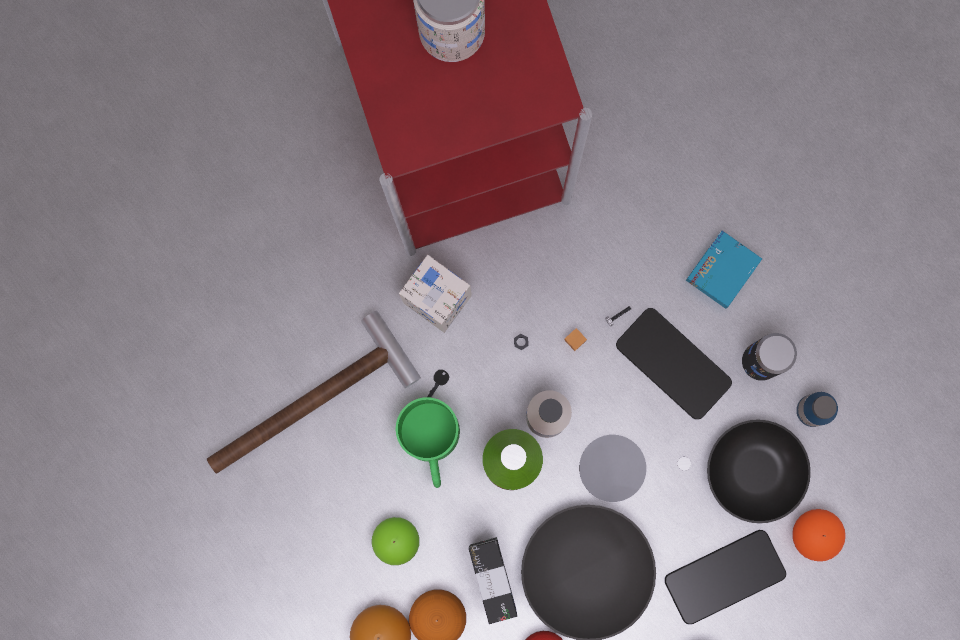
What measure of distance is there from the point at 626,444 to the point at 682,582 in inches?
7.84

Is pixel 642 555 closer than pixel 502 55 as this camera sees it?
No

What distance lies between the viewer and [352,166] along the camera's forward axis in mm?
2351

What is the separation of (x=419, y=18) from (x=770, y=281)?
2.658 feet

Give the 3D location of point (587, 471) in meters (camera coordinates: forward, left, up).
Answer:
(2.300, -0.146, -0.206)

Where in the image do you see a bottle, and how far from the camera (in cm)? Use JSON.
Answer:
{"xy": [817, 409], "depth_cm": 222.0}

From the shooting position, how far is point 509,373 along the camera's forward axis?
2319 millimetres

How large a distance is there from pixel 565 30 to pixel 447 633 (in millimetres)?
844

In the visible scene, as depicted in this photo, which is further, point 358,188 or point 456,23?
point 358,188

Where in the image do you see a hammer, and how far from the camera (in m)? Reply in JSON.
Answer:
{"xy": [325, 392], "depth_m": 2.293}

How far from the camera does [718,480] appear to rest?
7.501 ft

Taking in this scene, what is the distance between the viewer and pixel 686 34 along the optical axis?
2366 mm

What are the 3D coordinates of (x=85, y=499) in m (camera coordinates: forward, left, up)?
(2.307, 0.537, -0.244)

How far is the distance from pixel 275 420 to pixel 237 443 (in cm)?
6.0

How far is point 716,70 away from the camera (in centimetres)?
236.0

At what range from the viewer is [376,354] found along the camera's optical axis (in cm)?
229.9

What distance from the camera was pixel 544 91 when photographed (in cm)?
182.1

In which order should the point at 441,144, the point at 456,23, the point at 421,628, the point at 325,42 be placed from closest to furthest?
the point at 456,23
the point at 441,144
the point at 421,628
the point at 325,42

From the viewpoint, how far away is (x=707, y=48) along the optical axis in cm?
236.4
